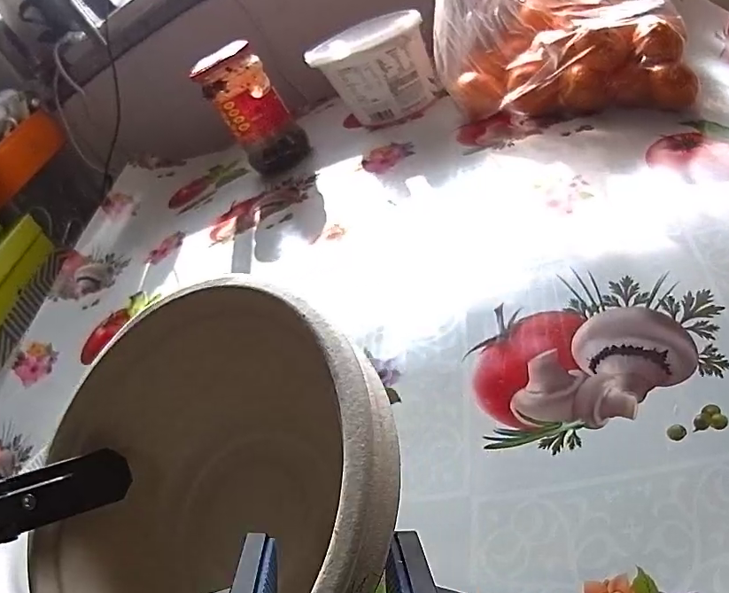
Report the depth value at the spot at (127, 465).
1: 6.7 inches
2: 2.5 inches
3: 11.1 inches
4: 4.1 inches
1
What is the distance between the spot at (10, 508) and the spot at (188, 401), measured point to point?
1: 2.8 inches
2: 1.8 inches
1
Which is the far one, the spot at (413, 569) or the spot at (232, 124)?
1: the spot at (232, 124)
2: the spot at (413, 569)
1
